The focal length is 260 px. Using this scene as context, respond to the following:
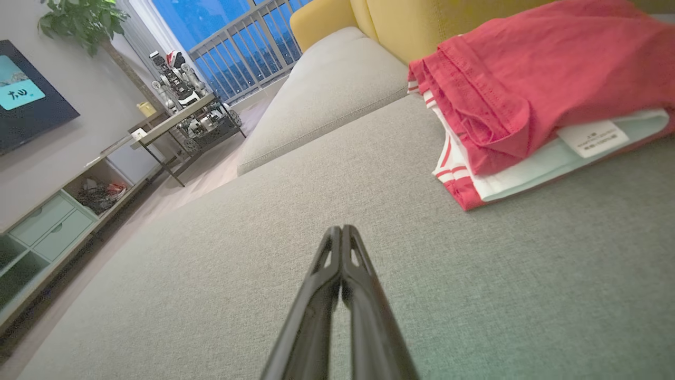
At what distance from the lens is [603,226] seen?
150 millimetres

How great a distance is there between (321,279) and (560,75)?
21.0 centimetres

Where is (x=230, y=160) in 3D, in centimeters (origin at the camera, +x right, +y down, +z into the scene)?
(-83.2, -22.6, 202.8)

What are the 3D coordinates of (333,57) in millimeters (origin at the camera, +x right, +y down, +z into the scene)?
(-16, -577, 1142)

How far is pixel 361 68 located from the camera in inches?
31.06

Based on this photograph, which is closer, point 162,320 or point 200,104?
point 162,320

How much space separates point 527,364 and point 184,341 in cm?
26.3

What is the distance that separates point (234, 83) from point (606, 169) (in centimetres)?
415.0

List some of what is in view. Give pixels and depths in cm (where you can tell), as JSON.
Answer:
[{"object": "leafy plant", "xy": [78, 20], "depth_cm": 258.1}, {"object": "metal-framed table", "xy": [168, 125], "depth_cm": 192.5}, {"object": "dark screen", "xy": [26, 100]}, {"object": "low cabinet", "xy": [47, 222], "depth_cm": 168.1}, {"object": "railed window", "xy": [247, 42]}]

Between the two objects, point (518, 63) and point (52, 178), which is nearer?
point (518, 63)

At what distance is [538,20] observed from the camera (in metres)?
0.191

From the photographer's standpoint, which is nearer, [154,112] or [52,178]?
[52,178]

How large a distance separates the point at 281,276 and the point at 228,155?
84.03 inches

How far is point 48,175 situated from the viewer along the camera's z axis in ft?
6.993

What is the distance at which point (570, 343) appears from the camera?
12.6cm

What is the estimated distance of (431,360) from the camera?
5.80 inches

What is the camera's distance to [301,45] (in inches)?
99.78

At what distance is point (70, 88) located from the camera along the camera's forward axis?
2508 millimetres
